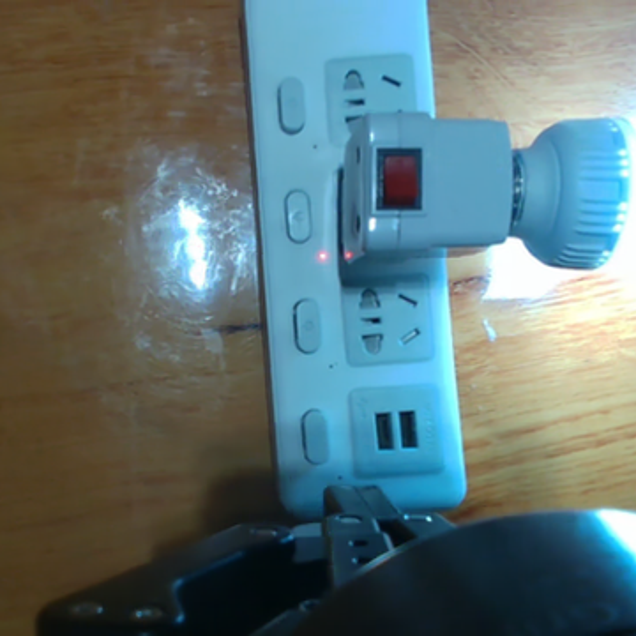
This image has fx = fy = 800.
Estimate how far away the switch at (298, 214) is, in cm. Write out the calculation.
Physical size: about 2.0 cm
Endpoints: (298, 191), (298, 242)
Size in the image = 242 - 191 = 51 px
Depth = focal length * physical size / size in the image = 800 * 2.0 / 51 = 31.4 cm
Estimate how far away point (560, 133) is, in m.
0.253
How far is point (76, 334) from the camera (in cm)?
33.5
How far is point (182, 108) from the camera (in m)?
0.339
